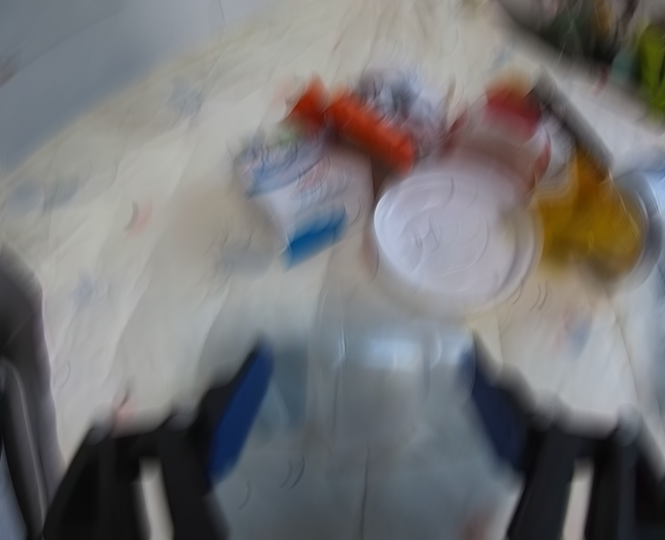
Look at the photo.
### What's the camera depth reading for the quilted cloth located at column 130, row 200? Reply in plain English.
I'd say 261 millimeters.

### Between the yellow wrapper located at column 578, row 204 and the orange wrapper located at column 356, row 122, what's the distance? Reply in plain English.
They're about 121 millimeters apart.

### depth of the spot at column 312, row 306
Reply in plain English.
Roughly 169 millimeters.

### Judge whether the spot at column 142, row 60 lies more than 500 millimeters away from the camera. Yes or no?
No

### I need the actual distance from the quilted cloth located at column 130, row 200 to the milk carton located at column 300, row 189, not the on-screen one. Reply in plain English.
roughly 204 millimeters

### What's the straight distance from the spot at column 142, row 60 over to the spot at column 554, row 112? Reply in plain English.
Approximately 380 millimeters.

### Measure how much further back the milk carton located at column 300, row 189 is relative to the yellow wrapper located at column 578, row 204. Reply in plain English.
55 millimeters.

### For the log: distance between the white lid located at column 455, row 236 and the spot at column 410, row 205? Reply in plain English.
Roughly 33 millimeters in a straight line.

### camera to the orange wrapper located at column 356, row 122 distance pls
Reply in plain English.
Close to 154 millimeters.

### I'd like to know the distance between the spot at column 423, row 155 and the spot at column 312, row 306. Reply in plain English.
I get 120 millimeters.

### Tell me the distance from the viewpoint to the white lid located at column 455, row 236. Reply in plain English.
175 millimeters, roughly.

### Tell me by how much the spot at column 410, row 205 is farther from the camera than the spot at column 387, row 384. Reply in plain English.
Approximately 89 millimeters.

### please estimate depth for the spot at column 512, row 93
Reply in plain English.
The spot at column 512, row 93 sits about 184 millimeters away.

